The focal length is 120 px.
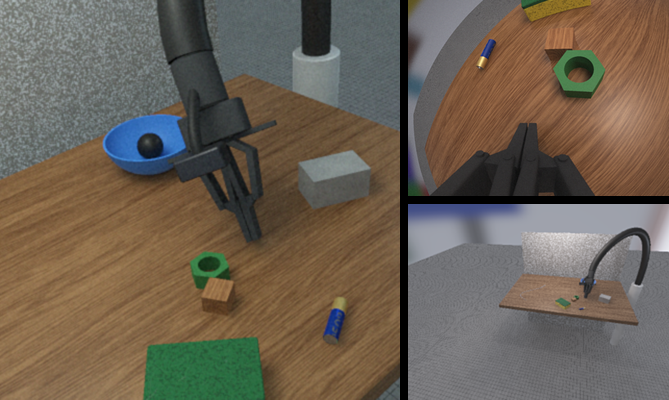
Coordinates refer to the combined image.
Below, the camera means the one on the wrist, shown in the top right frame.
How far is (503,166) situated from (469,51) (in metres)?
2.231

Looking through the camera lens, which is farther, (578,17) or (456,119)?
(456,119)

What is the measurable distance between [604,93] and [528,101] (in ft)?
0.248

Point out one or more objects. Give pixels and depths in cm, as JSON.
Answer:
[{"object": "battery", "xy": [486, 54], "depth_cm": 15.8}, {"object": "block", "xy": [559, 42], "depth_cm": 10.2}, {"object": "nut", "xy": [579, 61], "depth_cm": 10.0}]

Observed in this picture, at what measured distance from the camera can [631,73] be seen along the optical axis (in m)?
0.088

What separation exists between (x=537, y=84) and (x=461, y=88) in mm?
148

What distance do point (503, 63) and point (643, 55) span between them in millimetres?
177

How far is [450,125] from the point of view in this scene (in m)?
0.170

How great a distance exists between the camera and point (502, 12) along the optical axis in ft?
5.674

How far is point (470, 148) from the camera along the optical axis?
13.7 cm

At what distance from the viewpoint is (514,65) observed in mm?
143

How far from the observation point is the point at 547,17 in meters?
0.148

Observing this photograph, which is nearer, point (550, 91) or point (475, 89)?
point (550, 91)

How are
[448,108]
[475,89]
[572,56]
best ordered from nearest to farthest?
[572,56] → [475,89] → [448,108]

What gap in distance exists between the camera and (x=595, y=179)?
0.255 feet

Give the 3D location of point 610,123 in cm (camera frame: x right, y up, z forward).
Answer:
(6.3, -2.2, 8.7)

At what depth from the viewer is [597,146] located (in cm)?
8.6

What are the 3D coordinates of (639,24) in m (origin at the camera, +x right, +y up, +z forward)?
(0.135, 0.099, 0.092)
